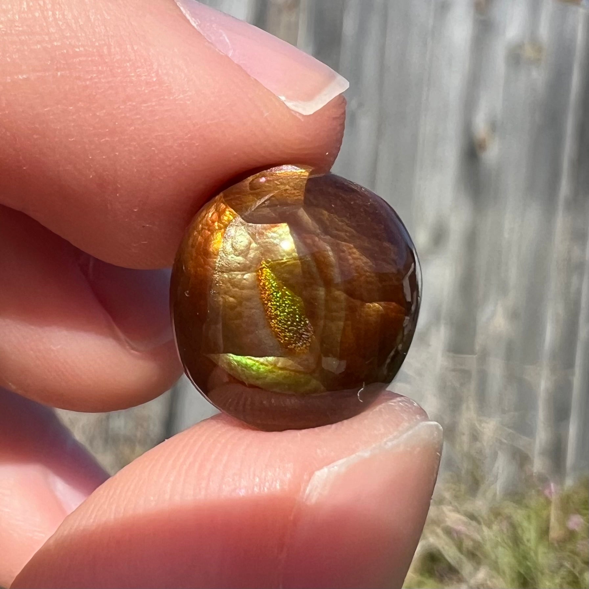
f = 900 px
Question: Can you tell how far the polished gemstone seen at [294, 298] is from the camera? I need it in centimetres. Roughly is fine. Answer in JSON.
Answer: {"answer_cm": 5}

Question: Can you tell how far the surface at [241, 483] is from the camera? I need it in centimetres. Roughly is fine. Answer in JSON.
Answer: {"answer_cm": 5}

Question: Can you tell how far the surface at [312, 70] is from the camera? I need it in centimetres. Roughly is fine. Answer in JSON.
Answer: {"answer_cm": 6}

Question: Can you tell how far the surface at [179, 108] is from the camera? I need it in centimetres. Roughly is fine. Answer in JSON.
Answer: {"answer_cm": 6}

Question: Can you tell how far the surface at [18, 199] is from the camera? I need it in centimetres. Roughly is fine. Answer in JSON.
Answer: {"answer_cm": 6}

